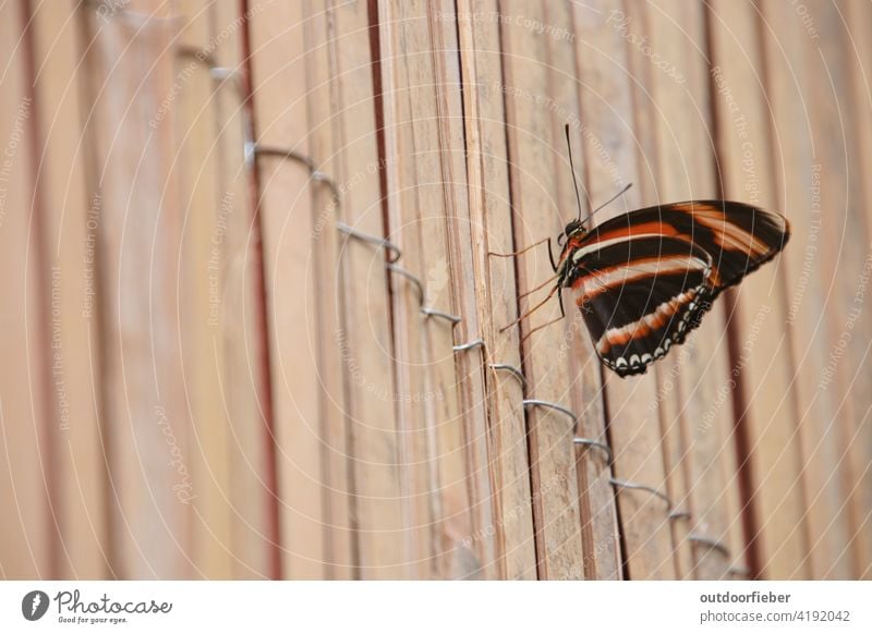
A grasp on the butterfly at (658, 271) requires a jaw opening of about 4.4 cm.
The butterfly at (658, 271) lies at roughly 31.7 cm from the camera.
